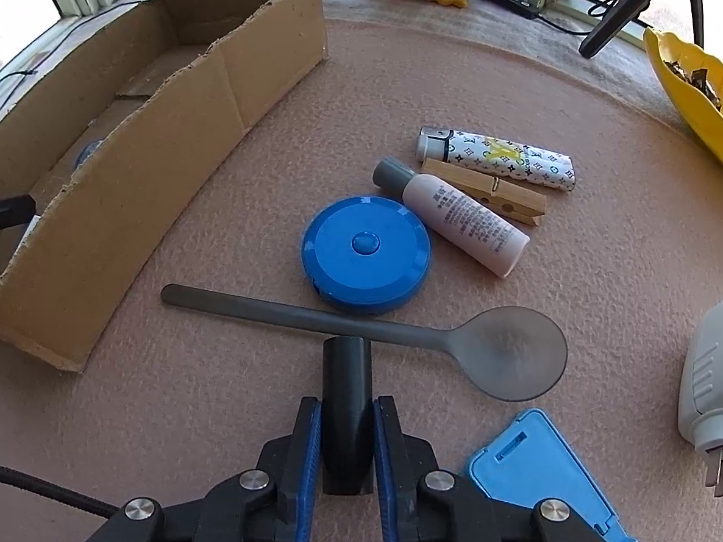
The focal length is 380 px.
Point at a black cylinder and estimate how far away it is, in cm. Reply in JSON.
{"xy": [345, 405], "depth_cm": 11.6}
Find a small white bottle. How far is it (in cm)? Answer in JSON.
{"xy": [447, 210], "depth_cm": 13.8}
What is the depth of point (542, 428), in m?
0.12
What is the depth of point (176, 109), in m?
0.13
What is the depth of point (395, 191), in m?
0.15
